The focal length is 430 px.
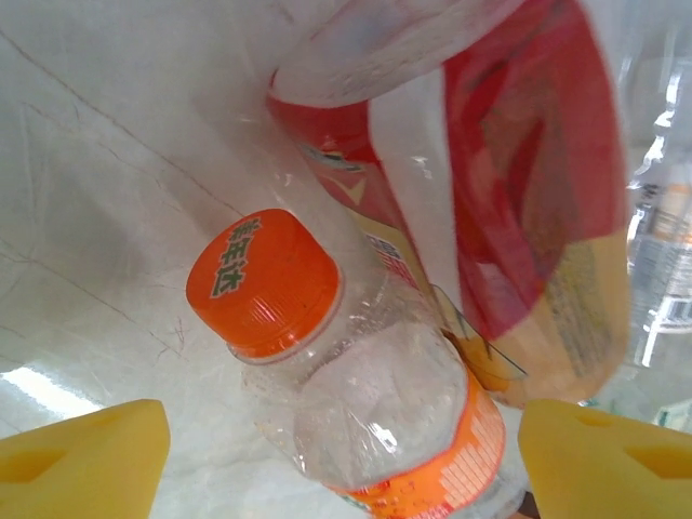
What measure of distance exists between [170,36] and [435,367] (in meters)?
0.105

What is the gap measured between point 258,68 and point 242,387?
0.317ft

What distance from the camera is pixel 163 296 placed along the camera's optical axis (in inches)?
4.49

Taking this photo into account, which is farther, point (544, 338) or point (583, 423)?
point (544, 338)

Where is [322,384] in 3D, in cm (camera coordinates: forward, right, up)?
(10.2, -0.4, -3.0)

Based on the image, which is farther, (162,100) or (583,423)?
(162,100)

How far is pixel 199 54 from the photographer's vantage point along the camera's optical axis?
10.0 centimetres

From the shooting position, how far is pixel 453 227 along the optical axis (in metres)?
0.080

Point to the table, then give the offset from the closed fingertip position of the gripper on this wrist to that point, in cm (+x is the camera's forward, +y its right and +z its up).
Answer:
[87, 195], offset (0.3, -5.9, 5.0)

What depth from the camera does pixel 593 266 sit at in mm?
108

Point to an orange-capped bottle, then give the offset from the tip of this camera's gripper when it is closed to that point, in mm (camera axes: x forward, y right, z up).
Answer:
[324,357], offset (6, -4, 13)

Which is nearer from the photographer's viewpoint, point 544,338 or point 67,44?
point 67,44

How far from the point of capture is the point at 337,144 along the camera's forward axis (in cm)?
7.8

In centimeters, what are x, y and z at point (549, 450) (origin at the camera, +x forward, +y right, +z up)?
(8.1, 4.1, -3.7)

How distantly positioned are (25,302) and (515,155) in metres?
0.109

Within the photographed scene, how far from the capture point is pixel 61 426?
7.5 cm

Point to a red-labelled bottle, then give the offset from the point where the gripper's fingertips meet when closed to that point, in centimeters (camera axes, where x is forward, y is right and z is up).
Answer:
(497, 184), offset (-1.8, 2.7, 4.9)

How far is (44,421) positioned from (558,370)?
0.144 meters

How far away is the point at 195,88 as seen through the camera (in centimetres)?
10.2

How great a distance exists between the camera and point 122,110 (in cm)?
9.5
